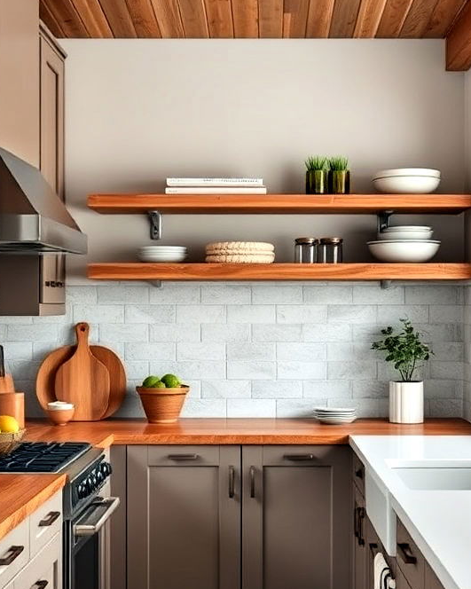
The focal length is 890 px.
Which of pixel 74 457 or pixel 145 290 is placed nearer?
pixel 74 457

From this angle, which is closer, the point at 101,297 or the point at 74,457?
the point at 74,457

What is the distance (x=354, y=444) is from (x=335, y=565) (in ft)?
2.00

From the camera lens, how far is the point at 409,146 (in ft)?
14.7

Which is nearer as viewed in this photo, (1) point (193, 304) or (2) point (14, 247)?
(2) point (14, 247)

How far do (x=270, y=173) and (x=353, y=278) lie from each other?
73 cm

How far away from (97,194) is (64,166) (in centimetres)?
35

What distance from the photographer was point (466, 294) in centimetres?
439

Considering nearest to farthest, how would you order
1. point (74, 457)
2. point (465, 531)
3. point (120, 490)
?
1. point (465, 531)
2. point (74, 457)
3. point (120, 490)

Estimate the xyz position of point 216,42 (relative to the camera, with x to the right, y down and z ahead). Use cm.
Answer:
(-9, -125, 448)

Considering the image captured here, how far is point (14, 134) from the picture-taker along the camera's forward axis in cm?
338

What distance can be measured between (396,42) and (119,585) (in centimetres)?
290

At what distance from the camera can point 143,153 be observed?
4.49 m

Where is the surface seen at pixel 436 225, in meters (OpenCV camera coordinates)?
(1.01, -0.34, 4.46)

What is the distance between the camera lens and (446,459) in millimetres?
3190

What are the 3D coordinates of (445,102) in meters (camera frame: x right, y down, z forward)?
(1.05, -0.96, 4.47)

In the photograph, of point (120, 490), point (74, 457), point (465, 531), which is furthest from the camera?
point (120, 490)

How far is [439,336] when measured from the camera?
4453 mm

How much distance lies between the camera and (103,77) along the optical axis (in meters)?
4.50

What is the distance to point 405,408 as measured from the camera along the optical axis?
422cm

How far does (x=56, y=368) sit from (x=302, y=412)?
1238 mm

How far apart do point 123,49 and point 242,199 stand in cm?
106

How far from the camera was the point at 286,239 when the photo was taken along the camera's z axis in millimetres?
4456
